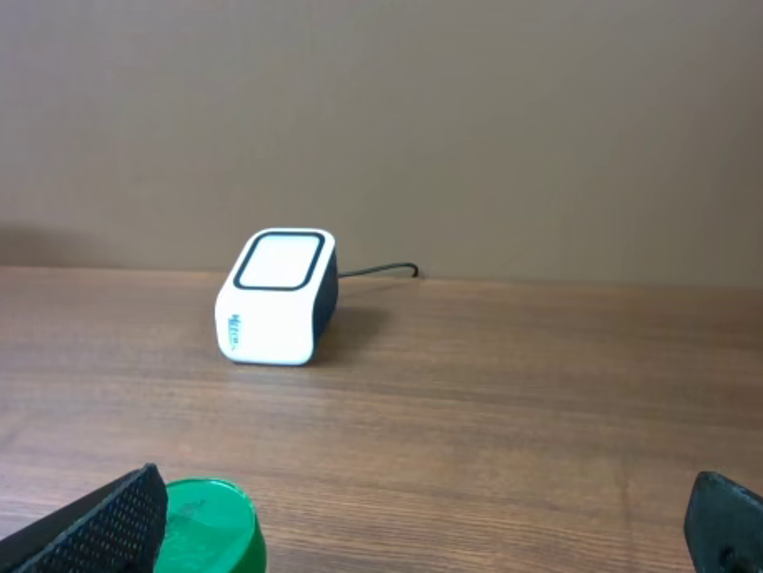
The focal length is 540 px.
In the tool frame, the green-lidded jar @ (210, 567)'s up/down displacement from the approach line is 10.5 centimeters down.
I need to move sideways to line up with the green-lidded jar @ (210, 567), and the move is 8.2 centimeters to the left.
Projected onto the approach axis, the distance from the fingertips to the green-lidded jar @ (210, 567) comes to 7.0 centimeters.
